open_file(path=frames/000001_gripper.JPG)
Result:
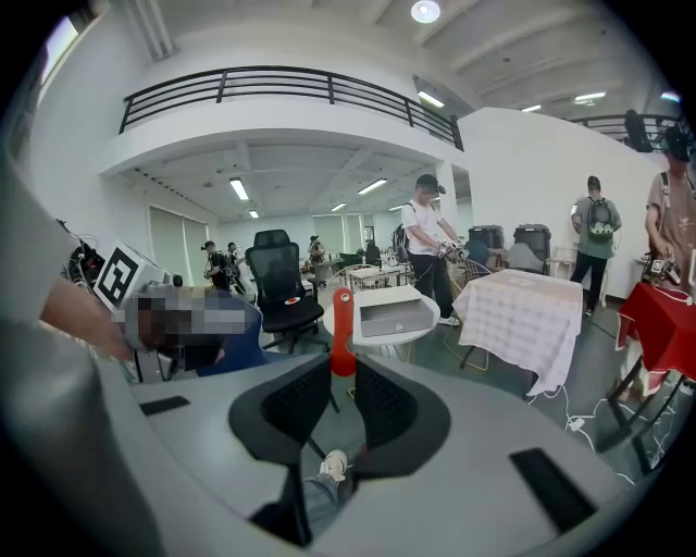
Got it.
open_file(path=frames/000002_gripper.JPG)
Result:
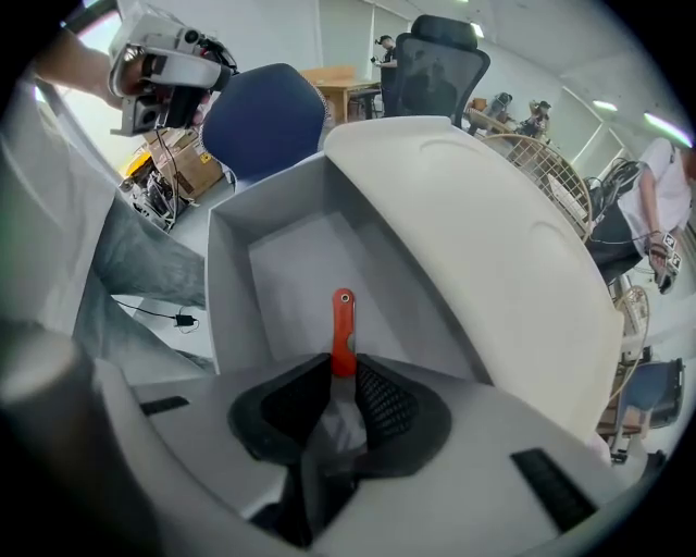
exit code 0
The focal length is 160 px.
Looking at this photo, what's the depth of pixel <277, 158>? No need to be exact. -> 56 cm
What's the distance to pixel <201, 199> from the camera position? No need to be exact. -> 115 cm
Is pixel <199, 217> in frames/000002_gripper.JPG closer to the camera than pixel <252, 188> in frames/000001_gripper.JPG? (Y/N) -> Y
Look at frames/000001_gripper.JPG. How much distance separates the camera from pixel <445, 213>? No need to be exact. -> 286 cm
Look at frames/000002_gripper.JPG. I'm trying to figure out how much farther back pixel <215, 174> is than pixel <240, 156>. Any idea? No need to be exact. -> 66 cm
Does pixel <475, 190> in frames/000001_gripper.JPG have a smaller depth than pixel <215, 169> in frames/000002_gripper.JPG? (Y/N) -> N
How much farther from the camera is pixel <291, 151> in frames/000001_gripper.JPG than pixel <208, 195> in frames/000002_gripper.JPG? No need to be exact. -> 122 cm
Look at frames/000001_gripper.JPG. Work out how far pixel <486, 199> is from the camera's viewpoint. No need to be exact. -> 263 cm
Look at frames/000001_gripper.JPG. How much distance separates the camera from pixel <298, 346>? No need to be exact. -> 149 cm
